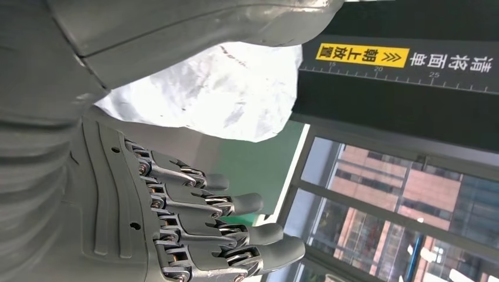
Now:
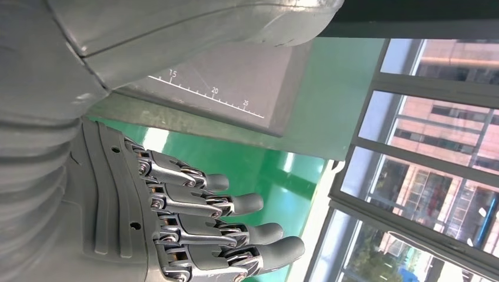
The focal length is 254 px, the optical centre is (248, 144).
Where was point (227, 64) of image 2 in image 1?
[132, 140]
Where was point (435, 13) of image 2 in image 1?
[324, 107]
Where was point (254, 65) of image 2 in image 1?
[166, 138]
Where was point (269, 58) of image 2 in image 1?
[184, 130]
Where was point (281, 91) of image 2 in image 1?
[198, 159]
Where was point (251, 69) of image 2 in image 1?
[162, 141]
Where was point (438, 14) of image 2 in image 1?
[326, 109]
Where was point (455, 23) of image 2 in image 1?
[339, 119]
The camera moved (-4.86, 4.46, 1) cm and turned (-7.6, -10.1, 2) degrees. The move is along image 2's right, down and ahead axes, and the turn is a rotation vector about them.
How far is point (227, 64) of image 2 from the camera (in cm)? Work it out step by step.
In image 1: (132, 140)
Lens distortion: small
Without the rotation = (132, 140) rotated by (7.6, 10.1, -2) degrees = (181, 110)
Shift in x = 181 - 227 = -46 px
Pixels from centre = 181 - 248 = -67 px
Depth = (focal length * move right - pixels from centre * move ahead) / shift = (254 * (-4.86) - (-67) * 1) / (-46) = (-1234.44 - (-67)) / (-46) = -1167.44 / (-46) = 25.4 cm
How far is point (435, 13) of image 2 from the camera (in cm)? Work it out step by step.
In image 1: (324, 107)
Lens distortion: small
Without the rotation = (324, 107) rotated by (7.6, 10.1, -2) degrees = (377, 64)
Shift in x = 377 - 435 = -58 px
Pixels from centre = 377 - 248 = 129 px
Depth = (focal length * move right - pixels from centre * move ahead) / shift = (254 * (-4.86) - 129 * 1) / (-58) = (-1234.44 - 129) / (-58) = -1363.44 / (-58) = 23.5 cm
